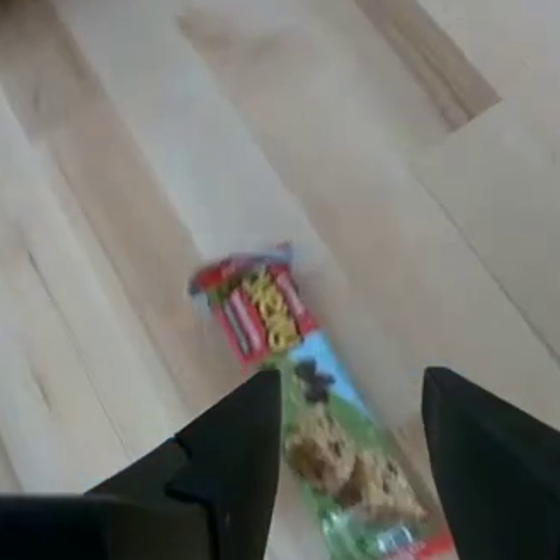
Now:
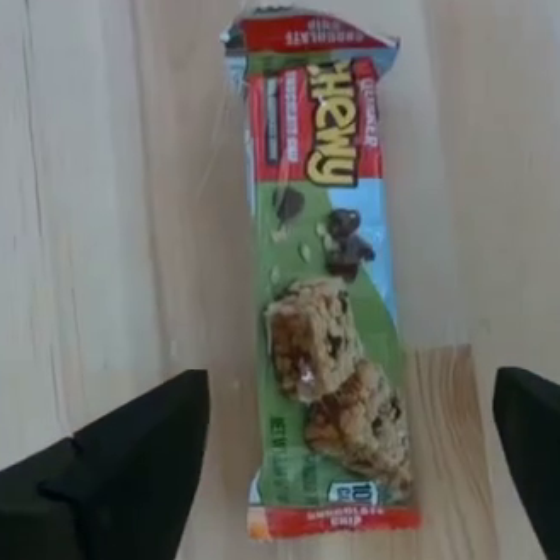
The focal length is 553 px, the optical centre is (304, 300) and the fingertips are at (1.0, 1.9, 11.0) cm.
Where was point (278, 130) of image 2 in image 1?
[242, 331]
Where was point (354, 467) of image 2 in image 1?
[385, 523]
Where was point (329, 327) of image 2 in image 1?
[327, 439]
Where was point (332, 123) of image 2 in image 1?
[272, 311]
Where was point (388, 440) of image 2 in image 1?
[397, 493]
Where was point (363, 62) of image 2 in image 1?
[273, 264]
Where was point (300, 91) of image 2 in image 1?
[244, 301]
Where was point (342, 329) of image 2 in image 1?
[336, 436]
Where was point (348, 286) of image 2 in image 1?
[327, 406]
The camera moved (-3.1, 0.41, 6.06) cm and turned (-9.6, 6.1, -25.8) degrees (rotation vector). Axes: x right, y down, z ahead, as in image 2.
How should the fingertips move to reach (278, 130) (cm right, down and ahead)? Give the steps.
In image 1: (242, 331)
Lens distortion: small
Without the rotation = (242, 331) rotated by (9.6, -6.1, 25.8) degrees = (196, 196)
Parallax in x = 196 - 278 = -82 px
Pixels from centre = 196 - 304 = -108 px
Depth = (focal length * move right - pixels from centre * move ahead) / parallax = (553 * (-3.1) - (-108) * 6.06) / (-82) = (-1714.3 - (-654.48)) / (-82) = -1059.82 / (-82) = 12.9 cm
Right of the camera = (x - centre x) * depth / focal length = (278 - 304) * 12.9 / 553 = -0.6 cm
Down from the camera = (y - centre y) * depth / focal length = (130 - 300) * 12.9 / 553 = -4.0 cm
From the fingertips = (right, down, depth) - fingertips = (-0.6, -4.0, 12.9) - (1.0, 1.9, 11.0) = (-1.6, -5.9, 1.9) cm
Would closing now pinch that exact spot? no
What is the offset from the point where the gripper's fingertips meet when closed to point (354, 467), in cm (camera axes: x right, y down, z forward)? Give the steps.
In image 1: (385, 523)
Lens distortion: small
Without the rotation = (385, 523) rotated by (9.6, -6.1, 25.8) degrees = (245, 423)
Parallax in x = 245 - 354 = -109 px
Pixels from centre = 245 - 304 = -59 px
Depth = (focal length * move right - pixels from centre * move ahead) / parallax = (553 * (-3.1) - (-59) * 6.06) / (-109) = (-1714.3 - (-357.54)) / (-109) = -1356.76 / (-109) = 12.4 cm
Right of the camera = (x - centre x) * depth / focal length = (354 - 304) * 12.4 / 553 = 1.1 cm
Down from the camera = (y - centre y) * depth / focal length = (467 - 300) * 12.4 / 553 = 3.7 cm
From the fingertips = (right, down, depth) - fingertips = (1.1, 3.7, 12.4) - (1.0, 1.9, 11.0) = (0.1, 1.8, 1.4) cm
Would closing now pinch that exact spot? no
